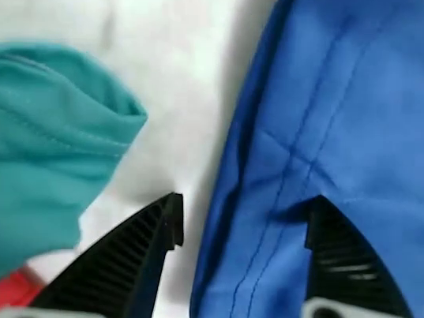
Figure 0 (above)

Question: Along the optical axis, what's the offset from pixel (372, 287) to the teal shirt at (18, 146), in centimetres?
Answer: 2.0

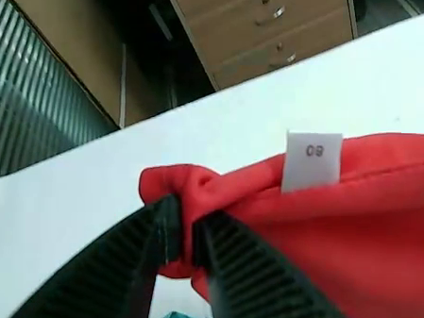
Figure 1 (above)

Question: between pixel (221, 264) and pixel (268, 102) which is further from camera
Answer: pixel (268, 102)

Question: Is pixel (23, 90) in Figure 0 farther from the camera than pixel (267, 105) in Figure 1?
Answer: No

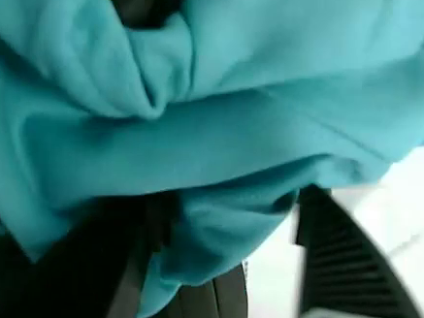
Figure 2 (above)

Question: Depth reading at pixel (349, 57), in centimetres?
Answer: 10.9

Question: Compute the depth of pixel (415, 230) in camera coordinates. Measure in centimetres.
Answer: 16.0

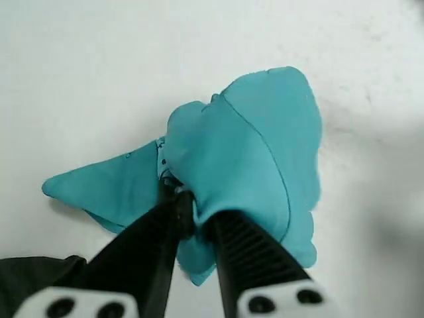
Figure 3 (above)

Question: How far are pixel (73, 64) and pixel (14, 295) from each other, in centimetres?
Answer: 24.1

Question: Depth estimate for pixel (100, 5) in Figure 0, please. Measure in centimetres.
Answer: 9.6

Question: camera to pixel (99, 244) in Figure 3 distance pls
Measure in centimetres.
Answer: 31.3

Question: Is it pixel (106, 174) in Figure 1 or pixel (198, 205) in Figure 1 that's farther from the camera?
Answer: pixel (106, 174) in Figure 1

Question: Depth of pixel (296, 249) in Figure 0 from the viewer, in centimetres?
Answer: 13.4

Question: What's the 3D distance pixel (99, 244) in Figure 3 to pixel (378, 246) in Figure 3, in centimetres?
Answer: 27.3

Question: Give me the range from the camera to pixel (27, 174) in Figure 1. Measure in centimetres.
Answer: 62.3

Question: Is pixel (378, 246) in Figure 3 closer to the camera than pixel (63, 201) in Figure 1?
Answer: Yes

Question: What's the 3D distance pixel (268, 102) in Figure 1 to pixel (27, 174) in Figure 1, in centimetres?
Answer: 36.3

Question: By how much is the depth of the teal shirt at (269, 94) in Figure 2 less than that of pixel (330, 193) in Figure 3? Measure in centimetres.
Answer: 17.7

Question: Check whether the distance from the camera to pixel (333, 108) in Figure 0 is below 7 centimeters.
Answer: No

